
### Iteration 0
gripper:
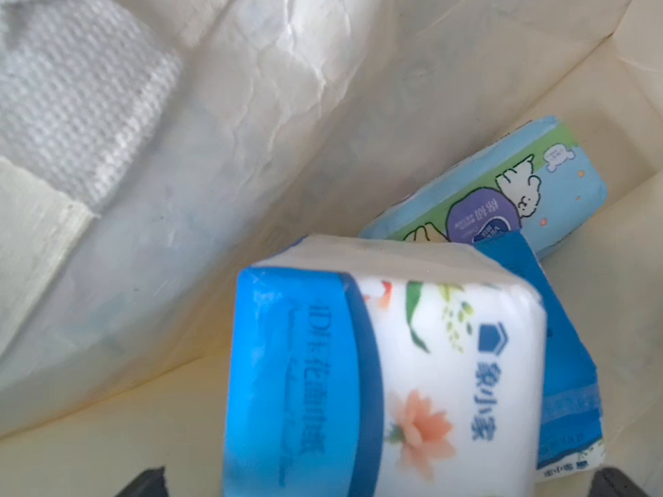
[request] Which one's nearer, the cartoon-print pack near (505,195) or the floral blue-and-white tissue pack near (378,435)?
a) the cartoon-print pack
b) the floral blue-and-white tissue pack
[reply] b)
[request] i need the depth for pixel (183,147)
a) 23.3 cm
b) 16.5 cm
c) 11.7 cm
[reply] c)
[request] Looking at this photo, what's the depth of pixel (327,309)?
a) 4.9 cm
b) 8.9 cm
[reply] b)
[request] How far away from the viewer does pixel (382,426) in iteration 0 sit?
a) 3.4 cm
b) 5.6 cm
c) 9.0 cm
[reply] c)

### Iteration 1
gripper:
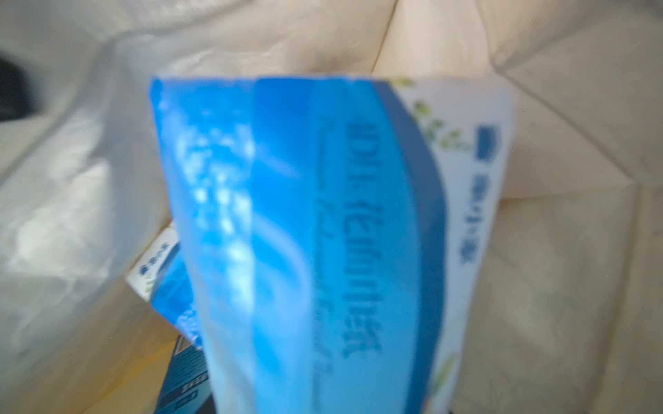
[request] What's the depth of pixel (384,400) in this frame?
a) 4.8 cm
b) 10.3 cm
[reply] a)
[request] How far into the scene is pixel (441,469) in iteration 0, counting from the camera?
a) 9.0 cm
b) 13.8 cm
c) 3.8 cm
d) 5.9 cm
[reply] a)

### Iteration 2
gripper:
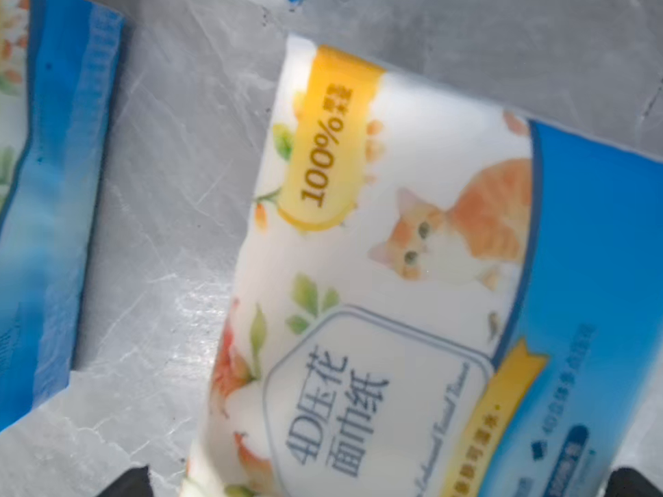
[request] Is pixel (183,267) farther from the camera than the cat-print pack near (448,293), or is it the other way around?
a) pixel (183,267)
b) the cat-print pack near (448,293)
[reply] a)

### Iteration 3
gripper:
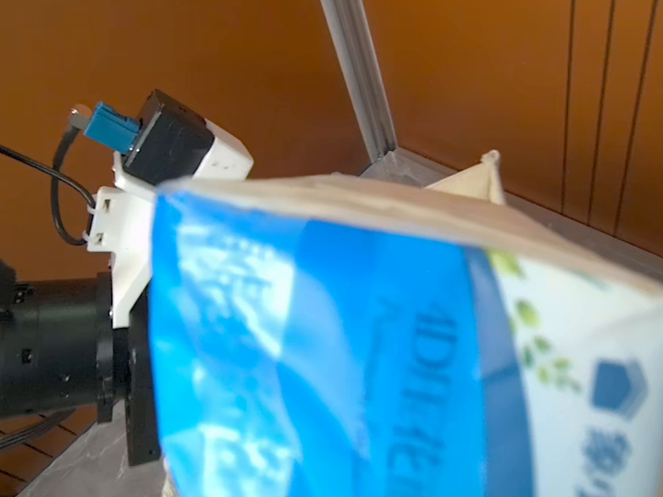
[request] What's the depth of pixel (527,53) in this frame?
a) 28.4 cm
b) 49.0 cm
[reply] b)
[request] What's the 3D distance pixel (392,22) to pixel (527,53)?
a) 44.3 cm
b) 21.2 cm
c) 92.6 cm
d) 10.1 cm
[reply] b)

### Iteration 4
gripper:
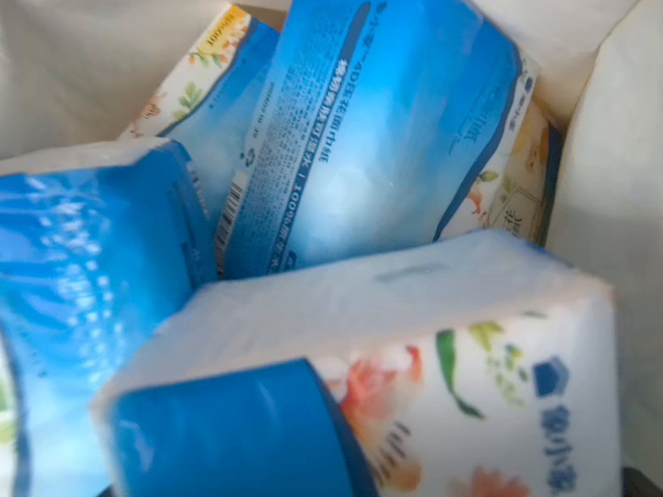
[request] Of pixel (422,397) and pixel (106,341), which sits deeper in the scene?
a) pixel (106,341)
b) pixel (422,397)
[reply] a)
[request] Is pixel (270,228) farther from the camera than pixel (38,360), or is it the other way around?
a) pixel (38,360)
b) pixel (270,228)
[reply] b)
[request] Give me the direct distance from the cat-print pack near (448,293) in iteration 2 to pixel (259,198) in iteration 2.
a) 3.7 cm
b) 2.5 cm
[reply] a)
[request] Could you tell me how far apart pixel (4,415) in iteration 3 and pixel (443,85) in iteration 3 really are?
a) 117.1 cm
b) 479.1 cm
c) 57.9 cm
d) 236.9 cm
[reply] c)
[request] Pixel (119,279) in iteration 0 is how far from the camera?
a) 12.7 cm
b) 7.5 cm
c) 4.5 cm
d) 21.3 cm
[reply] a)
